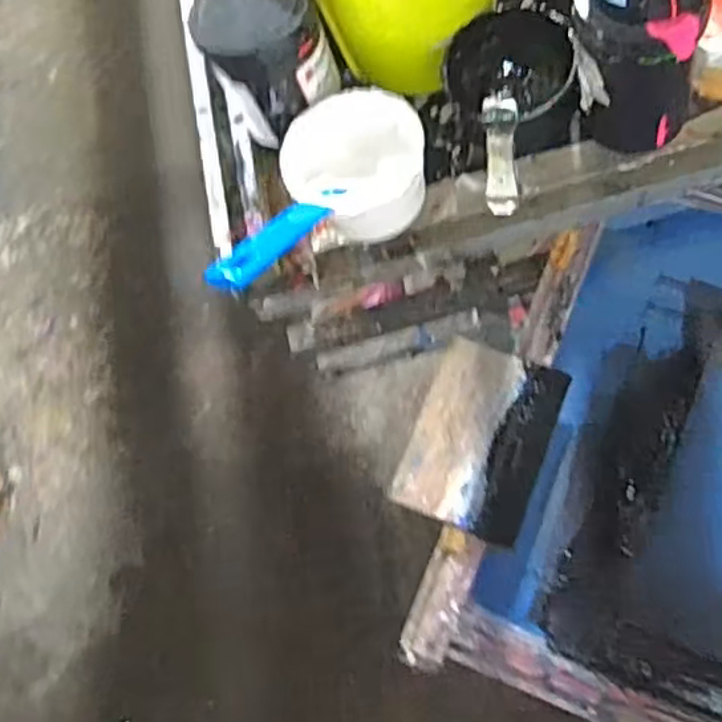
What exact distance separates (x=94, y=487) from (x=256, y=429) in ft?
1.155

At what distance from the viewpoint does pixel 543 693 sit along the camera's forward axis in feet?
2.370

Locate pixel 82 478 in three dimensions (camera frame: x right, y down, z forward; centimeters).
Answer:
(-54.5, 22.5, 174.3)

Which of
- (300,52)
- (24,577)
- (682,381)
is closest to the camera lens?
(300,52)

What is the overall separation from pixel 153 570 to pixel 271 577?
0.240 metres

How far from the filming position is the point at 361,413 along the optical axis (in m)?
1.640

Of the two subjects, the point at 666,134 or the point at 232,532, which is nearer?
the point at 666,134

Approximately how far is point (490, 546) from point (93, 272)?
1.416 metres

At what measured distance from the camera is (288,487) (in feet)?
5.226

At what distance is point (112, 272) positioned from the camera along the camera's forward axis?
6.244 feet

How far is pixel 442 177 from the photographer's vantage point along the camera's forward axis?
2.593 feet

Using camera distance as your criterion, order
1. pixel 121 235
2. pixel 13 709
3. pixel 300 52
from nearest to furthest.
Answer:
pixel 300 52, pixel 13 709, pixel 121 235

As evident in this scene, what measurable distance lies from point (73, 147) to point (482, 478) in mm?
1677

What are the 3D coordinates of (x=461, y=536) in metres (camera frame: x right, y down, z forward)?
(0.098, 0.162, 0.768)

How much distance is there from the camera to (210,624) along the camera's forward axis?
1573 millimetres

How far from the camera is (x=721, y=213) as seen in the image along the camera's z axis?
0.797 meters

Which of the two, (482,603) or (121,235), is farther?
(121,235)

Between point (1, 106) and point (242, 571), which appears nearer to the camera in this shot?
point (242, 571)

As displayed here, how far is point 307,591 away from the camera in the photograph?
154.2cm

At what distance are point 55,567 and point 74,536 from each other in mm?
62

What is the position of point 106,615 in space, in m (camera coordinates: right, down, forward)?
(-0.455, 0.459, 1.623)

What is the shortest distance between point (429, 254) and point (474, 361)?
0.122m

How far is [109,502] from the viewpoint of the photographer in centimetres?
171.5
